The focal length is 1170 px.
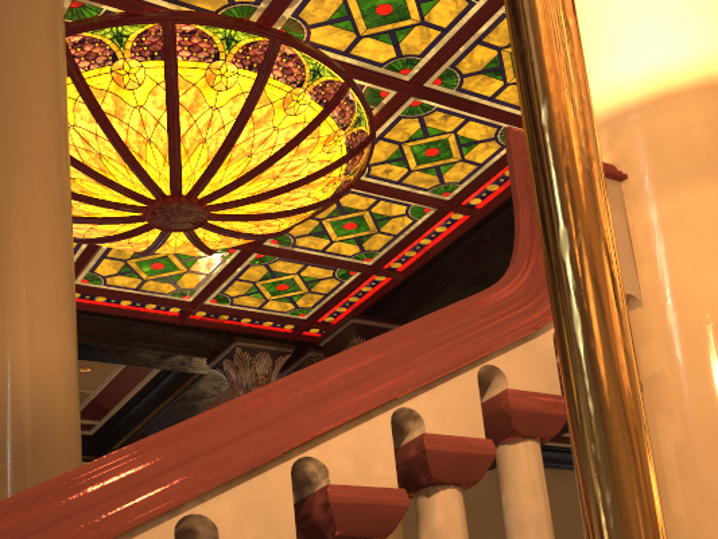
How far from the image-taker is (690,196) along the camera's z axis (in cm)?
160

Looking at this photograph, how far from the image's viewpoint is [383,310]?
39.1 ft

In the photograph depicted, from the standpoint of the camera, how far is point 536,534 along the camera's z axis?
1343mm

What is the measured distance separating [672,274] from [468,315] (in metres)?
0.31

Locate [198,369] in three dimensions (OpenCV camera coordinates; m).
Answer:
(-1.64, 1.04, 12.24)

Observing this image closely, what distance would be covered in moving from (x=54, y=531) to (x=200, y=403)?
40.1 ft

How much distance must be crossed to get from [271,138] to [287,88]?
38 centimetres

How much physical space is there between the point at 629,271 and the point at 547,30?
814mm

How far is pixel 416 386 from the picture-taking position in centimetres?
130

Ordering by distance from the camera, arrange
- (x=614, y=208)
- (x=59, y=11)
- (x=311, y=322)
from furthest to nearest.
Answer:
(x=311, y=322) → (x=59, y=11) → (x=614, y=208)

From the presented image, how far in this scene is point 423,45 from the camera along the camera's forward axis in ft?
27.4

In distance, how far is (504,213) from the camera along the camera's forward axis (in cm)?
1044

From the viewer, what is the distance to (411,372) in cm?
132

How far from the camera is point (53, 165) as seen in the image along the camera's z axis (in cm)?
485

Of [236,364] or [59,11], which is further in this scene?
[236,364]

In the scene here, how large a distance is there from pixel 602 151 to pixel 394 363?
1.78 feet

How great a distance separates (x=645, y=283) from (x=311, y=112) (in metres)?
6.97

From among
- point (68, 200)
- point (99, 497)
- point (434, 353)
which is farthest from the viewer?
point (68, 200)

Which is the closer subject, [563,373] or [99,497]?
[563,373]

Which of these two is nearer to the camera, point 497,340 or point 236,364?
point 497,340

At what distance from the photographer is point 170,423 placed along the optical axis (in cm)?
1359

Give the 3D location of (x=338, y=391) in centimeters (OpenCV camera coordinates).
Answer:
(-2, 13, 127)

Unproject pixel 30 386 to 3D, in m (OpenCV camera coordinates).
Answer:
(-1.20, 0.43, 4.37)
